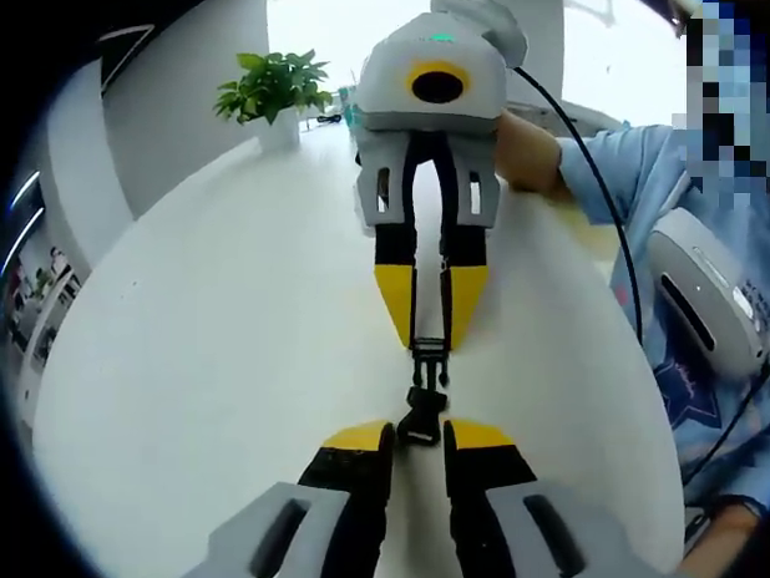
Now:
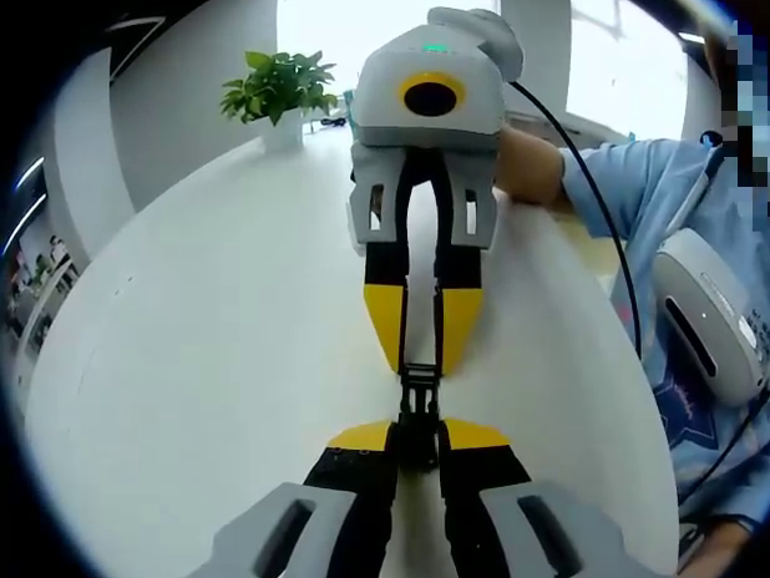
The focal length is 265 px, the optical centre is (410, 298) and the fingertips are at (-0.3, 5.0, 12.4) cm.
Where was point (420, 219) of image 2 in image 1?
[421, 208]
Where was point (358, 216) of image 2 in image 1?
[366, 198]
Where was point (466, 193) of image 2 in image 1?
[470, 175]
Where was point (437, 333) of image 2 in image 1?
[445, 308]
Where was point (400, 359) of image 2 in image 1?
[411, 334]
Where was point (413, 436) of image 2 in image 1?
[423, 409]
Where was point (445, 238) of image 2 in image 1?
[451, 218]
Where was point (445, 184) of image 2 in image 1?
[450, 167]
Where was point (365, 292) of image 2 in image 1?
[376, 271]
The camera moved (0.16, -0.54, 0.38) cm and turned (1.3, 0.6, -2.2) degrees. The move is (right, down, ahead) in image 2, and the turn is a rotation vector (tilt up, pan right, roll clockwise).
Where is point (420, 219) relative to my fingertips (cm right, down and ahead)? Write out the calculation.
Match in image 1: (421, 208)
Lens distortion: small
Without the rotation = (421, 208) rotated by (-1.3, -0.6, 2.2) degrees = (421, 215)
Disparity in y = 215 - 219 = -4 px, too small to triangulate
Depth ~ 27.7 cm
Right of the camera ~ 1.1 cm
Down from the camera ~ -8.6 cm
Offset = (right, down, depth) - fingertips = (1.1, -8.6, 27.7) - (-0.3, 5.0, 12.4) = (1.4, -13.6, 15.3) cm
Would closing now pinch that exact spot? no
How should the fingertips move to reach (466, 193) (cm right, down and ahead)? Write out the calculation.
Match in image 1: (470, 175)
Lens distortion: small
Without the rotation = (470, 175) rotated by (-1.3, -0.6, 2.2) degrees = (471, 185)
Disparity in y = 185 - 193 = -8 px, too small to triangulate
Depth ~ 13.1 cm
Right of the camera ~ 3.0 cm
Down from the camera ~ -5.6 cm
Offset = (right, down, depth) - fingertips = (3.0, -5.6, 13.1) - (-0.3, 5.0, 12.4) = (3.3, -10.6, 0.7) cm
Would closing now pinch that exact spot? no
